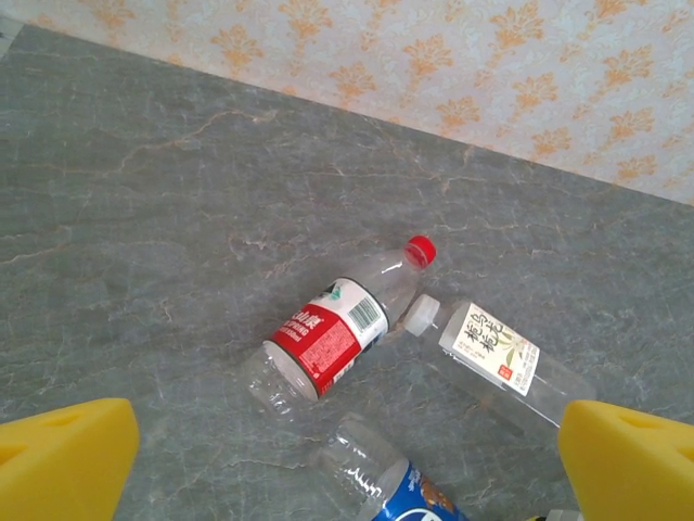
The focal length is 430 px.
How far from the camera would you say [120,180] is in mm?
421

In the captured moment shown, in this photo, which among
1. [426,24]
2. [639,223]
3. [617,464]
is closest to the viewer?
[617,464]

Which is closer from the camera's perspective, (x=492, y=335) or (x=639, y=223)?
(x=492, y=335)

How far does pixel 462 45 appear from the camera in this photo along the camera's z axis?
1.539ft

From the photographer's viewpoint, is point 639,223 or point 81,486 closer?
point 81,486

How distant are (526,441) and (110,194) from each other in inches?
18.68

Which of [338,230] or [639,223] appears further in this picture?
[639,223]

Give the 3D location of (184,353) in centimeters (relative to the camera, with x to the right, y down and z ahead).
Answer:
(-13.6, 7.9, 36.8)

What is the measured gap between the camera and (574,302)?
0.515 metres

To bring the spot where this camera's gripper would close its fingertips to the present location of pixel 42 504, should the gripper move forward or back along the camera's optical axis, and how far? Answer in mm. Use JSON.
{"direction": "back", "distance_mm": 27}

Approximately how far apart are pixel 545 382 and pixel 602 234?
0.957ft

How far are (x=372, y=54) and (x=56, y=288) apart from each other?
40.2 centimetres

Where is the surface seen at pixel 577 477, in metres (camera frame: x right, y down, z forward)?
(0.049, 0.045, 0.088)

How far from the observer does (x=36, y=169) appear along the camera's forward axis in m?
0.401

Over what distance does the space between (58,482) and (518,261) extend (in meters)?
0.522

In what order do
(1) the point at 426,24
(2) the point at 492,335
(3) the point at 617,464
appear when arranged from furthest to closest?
1. (1) the point at 426,24
2. (2) the point at 492,335
3. (3) the point at 617,464

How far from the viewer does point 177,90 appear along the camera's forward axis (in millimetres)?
487

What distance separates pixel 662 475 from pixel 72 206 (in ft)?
1.493

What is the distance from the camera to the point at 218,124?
48.3 cm

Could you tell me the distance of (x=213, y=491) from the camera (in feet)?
1.081

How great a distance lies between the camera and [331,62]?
501 millimetres

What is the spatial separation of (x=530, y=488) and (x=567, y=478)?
0.148 ft

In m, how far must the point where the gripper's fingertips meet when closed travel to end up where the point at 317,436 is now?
0.299

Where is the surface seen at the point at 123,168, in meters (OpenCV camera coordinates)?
(-0.220, -0.093, 0.427)

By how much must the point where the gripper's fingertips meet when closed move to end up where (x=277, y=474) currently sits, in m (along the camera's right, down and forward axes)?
(-0.054, 0.140, 0.253)

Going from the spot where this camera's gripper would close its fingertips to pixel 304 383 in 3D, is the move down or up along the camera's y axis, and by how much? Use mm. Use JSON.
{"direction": "down", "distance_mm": 61}

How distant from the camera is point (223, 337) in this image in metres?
0.383
